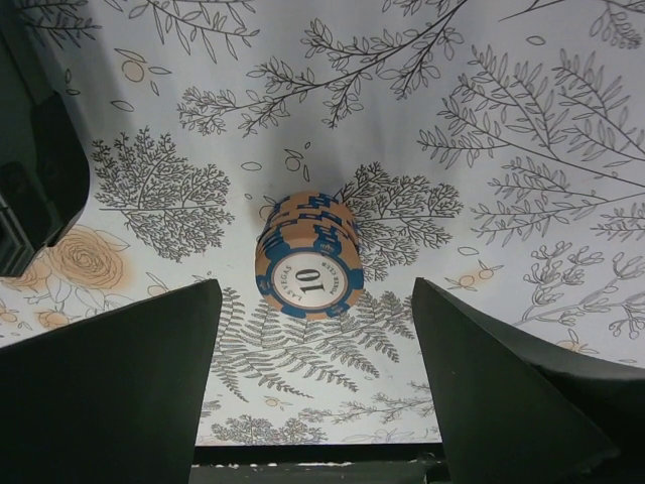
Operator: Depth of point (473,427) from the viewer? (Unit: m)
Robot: Around 0.092 m
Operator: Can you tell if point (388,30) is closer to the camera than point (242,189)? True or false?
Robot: True
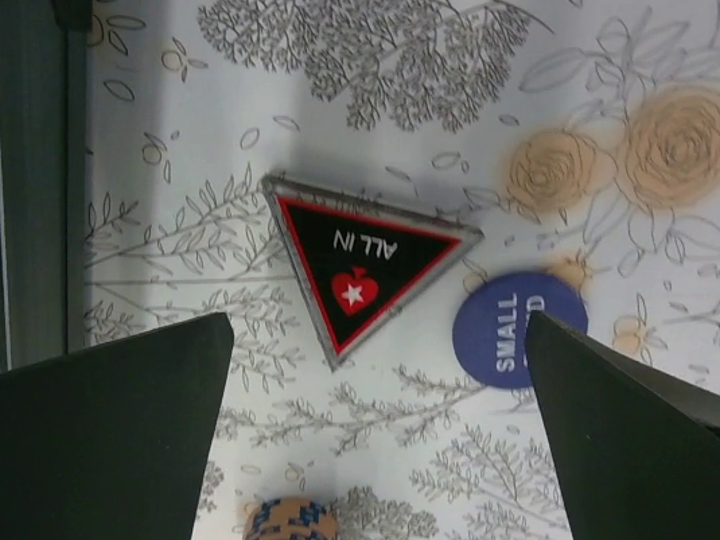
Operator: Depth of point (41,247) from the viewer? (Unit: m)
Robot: Around 0.137 m
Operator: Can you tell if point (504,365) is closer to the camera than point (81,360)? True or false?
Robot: False
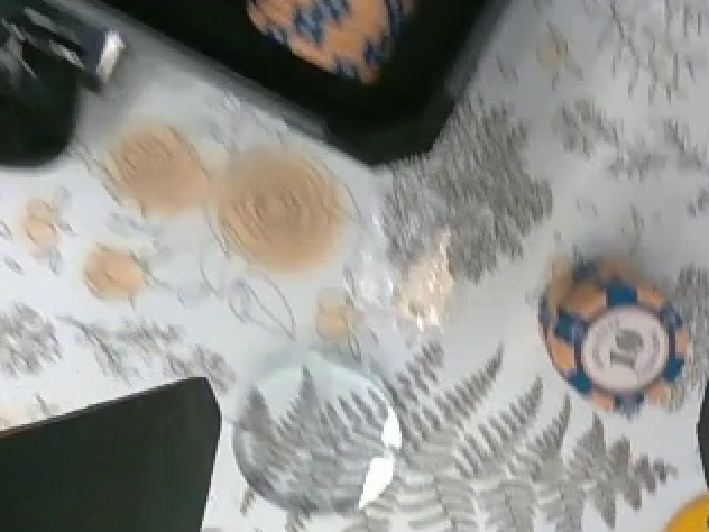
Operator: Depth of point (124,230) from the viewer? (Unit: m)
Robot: Around 0.296 m
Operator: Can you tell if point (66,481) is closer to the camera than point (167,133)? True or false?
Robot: True
